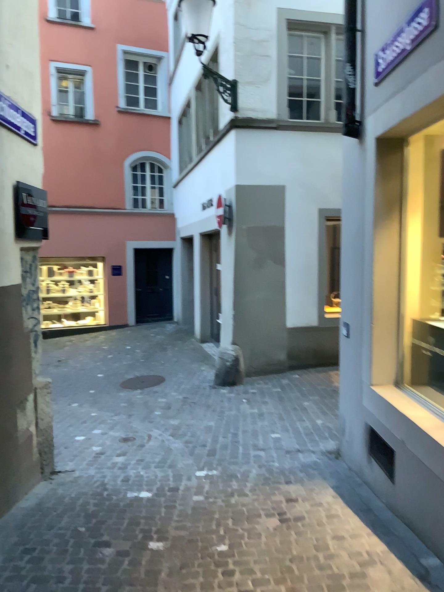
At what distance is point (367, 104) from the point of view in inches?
132

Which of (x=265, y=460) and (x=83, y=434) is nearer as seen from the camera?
(x=265, y=460)

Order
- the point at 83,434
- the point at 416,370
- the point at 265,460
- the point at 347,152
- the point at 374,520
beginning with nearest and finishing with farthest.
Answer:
the point at 374,520, the point at 416,370, the point at 347,152, the point at 265,460, the point at 83,434

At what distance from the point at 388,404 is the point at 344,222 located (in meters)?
1.51

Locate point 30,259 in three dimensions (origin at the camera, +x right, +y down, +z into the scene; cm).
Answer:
(-148, -24, 385)

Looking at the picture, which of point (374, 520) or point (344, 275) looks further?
point (344, 275)

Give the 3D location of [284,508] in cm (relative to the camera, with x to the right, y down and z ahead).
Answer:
(41, 141, 319)

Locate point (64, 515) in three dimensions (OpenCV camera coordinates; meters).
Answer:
(-0.99, 1.43, 3.12)

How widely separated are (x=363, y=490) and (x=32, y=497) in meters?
2.28

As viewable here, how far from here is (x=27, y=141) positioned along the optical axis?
11.9 ft

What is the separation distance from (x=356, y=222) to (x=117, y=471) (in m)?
2.73

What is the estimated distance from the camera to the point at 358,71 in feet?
11.8

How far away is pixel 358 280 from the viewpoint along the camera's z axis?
143 inches

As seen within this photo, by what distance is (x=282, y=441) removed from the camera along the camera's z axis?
4.63m

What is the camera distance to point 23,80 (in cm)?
345

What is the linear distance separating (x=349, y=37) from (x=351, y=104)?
0.49 m

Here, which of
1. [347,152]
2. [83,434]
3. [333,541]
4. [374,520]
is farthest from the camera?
[83,434]

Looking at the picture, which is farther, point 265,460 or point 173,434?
point 173,434

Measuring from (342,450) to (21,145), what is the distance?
346cm

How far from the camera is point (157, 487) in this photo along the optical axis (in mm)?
3664

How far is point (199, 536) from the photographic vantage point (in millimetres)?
2850

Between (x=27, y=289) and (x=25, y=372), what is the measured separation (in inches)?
25.9

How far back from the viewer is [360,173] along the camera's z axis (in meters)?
3.57
